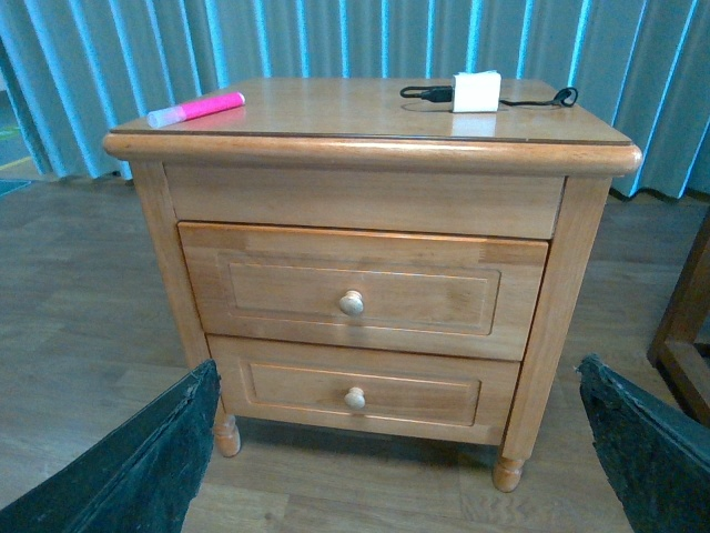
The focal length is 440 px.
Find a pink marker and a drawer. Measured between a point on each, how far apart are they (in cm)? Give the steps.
Pink marker: at (171, 116), depth ≈ 43.4 cm
Drawer: at (433, 293), depth ≈ 45.3 cm
Offset across the image ≈ 31.6 cm
Depth offset = 45.3 − 43.4 = 1.9 cm
Straight-line distance = √(offset across the image² + depth offset²) = √(31.6² + 1.9²) = 31.7 cm
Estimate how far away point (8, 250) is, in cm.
134.2
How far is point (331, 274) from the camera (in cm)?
46.2
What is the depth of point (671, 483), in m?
0.07
